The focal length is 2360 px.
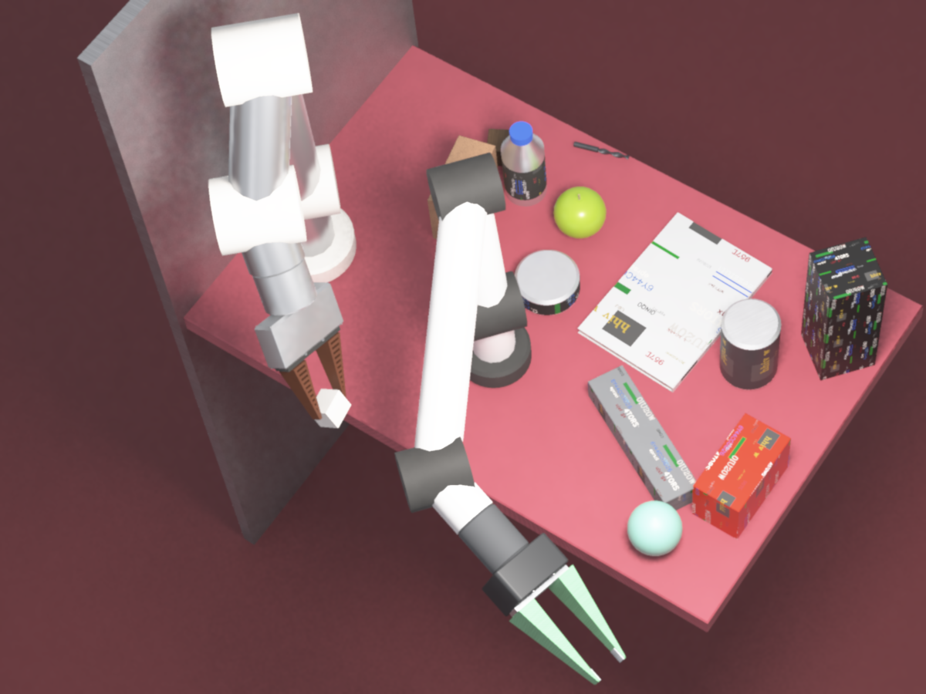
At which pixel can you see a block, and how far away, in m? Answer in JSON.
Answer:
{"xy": [332, 408], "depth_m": 2.852}

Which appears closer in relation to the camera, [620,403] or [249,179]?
[249,179]

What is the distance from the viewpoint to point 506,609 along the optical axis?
2724 mm

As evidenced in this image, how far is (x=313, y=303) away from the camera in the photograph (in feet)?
9.246

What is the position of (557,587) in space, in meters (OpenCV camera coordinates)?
(0.110, 0.280, 2.742)

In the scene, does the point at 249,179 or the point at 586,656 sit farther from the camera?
the point at 586,656

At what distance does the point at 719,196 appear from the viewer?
397.3 centimetres

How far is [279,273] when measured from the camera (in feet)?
9.054

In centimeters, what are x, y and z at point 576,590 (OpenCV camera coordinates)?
(13.0, 28.1, 272.9)

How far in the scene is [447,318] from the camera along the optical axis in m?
2.772

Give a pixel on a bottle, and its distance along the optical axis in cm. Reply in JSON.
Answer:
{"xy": [524, 166], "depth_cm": 309.5}

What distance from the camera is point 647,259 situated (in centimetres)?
310.6

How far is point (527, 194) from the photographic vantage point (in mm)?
3152

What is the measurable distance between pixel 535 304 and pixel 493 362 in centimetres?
10.5

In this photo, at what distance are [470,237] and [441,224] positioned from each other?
0.133 feet

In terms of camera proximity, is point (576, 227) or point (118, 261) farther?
point (118, 261)

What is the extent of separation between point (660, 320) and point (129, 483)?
1.097m

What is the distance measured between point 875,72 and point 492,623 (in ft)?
3.976

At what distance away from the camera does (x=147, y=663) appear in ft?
11.866
